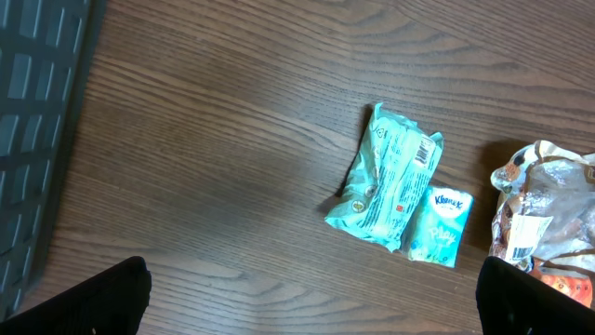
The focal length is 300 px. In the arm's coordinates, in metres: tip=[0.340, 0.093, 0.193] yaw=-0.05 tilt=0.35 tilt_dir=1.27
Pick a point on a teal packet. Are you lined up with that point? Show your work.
Teal packet: at (395, 162)
Where the gripper would land: (279, 178)
Error right in the image ~ 0.104 m
Error up in the image ~ 0.019 m
Image right, in the arm's axes = (cos(yaw), sin(yaw)) = (cos(-0.05), sin(-0.05)) = (0.999, -0.050)
Image up, in the arm's axes = (-sin(yaw), cos(yaw)) = (0.050, 0.999)
Move = error right * image right + error up * image up = 0.104 * (0.999, -0.050) + 0.019 * (0.050, 0.999) = (0.105, 0.014) m
Target = tip + move = (0.340, 0.093) + (0.105, 0.014) = (0.445, 0.107) m
Length of the move = sqrt(0.105**2 + 0.014**2) = 0.106 m
Lined up (within 0.02 m)? 0.106 >= 0.02, so no
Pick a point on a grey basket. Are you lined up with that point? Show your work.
Grey basket: at (48, 42)
Where the gripper would land: (279, 178)
Error right in the image ~ -0.150 m
Error up in the image ~ 0.101 m
Image right, in the arm's axes = (cos(yaw), sin(yaw)) = (cos(-0.05), sin(-0.05)) = (0.999, -0.050)
Image up, in the arm's axes = (-sin(yaw), cos(yaw)) = (0.050, 0.999)
Move = error right * image right + error up * image up = -0.150 * (0.999, -0.050) + 0.101 * (0.050, 0.999) = (-0.145, 0.108) m
Target = tip + move = (0.340, 0.093) + (-0.145, 0.108) = (0.195, 0.201) m
Length of the move = sqrt((-0.145)**2 + 0.108**2) = 0.181 m
Lined up (within 0.02 m)? 0.181 >= 0.02, so no
